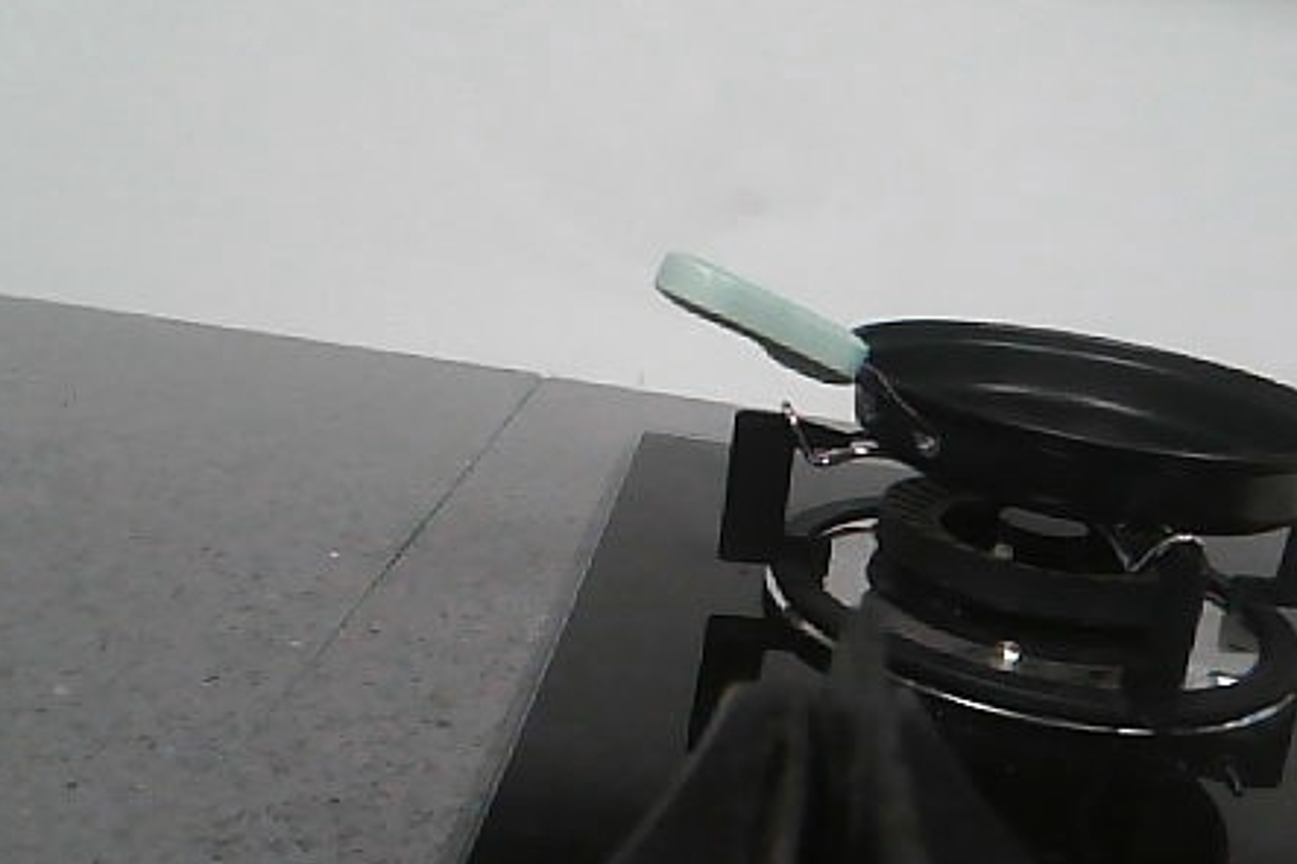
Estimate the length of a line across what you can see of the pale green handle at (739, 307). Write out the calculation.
Real size ≈ 6.2 cm
Edge pixels: (660, 267), (859, 367)
Apparent size = sqrt((859 - 660)^2 + (367 - 267)^2) = 223 px
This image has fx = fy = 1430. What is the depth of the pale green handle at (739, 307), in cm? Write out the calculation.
Distance from the camera = focal length * real size / apparent size = 1430 * 6.2 / 223 = 39.8 cm
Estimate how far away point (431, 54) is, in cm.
68.9
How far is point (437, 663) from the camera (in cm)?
39.6
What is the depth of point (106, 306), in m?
0.72
